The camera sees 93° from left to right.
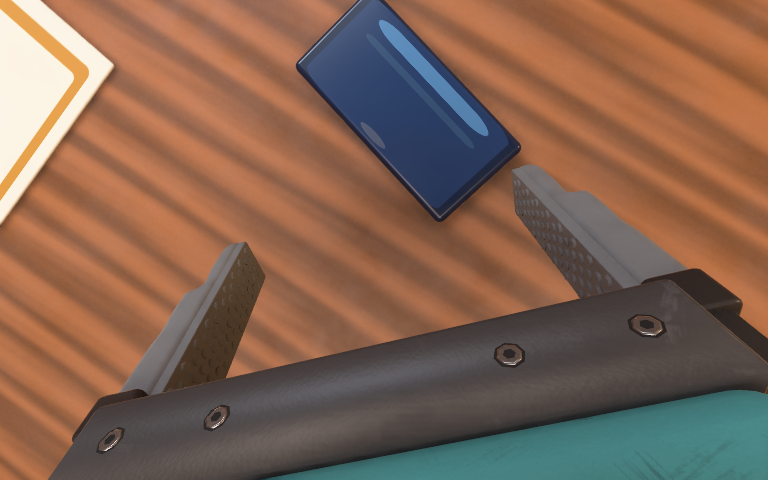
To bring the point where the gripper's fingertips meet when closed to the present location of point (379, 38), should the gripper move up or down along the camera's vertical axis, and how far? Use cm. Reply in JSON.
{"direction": "up", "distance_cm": 12.7}

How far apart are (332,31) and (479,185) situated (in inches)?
5.57

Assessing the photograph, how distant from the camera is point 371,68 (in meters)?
0.241

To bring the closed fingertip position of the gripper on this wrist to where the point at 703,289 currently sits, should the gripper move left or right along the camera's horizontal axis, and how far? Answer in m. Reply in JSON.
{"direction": "right", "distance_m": 0.064}

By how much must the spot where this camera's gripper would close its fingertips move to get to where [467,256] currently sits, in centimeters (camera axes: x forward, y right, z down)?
(9.6, 5.9, 1.7)

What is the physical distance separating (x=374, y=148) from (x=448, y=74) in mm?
67

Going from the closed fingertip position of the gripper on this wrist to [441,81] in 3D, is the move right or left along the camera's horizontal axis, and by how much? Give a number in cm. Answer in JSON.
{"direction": "right", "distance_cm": 3.9}

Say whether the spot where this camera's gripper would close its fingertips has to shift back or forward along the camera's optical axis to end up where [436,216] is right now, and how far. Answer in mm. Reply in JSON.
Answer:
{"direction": "forward", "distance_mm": 88}

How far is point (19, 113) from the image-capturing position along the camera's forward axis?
0.275m

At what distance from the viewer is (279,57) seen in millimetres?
256

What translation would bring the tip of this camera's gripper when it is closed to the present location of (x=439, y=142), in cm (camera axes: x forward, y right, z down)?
(8.6, 3.8, -5.8)

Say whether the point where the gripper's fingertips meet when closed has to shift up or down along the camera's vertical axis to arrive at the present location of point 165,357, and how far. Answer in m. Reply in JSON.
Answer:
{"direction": "down", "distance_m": 0.038}

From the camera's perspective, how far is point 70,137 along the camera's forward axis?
10.82 inches

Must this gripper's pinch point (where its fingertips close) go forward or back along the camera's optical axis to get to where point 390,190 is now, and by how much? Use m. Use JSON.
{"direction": "forward", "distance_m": 0.099}

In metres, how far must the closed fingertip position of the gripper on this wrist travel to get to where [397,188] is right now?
0.104

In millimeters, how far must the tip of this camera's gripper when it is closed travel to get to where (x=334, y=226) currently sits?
109

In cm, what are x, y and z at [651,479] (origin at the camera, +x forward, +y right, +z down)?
(3.9, 2.9, 2.6)

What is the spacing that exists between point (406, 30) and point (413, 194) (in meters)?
0.107

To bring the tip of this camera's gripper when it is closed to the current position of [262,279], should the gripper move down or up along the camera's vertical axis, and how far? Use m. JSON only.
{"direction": "down", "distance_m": 0.023}

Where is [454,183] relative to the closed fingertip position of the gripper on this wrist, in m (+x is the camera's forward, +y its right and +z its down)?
(0.086, 0.048, -0.031)
